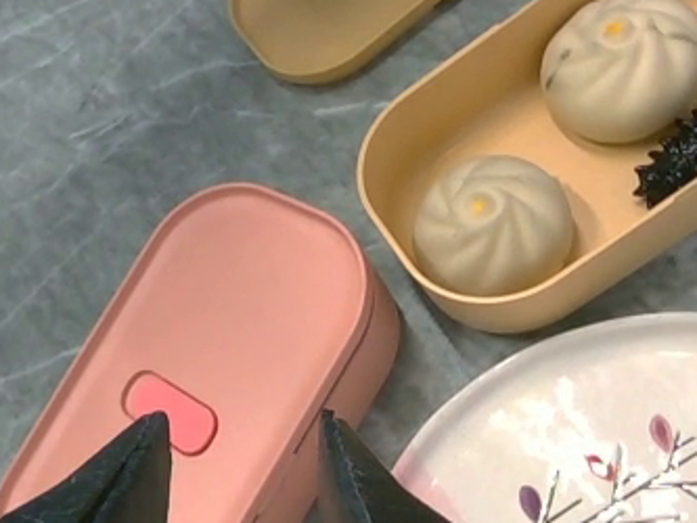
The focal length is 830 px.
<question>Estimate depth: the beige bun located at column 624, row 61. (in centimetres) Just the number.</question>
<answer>31.1</answer>
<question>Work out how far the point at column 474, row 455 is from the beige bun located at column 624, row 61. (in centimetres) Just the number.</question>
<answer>15.1</answer>
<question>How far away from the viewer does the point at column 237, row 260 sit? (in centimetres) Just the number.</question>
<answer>32.0</answer>
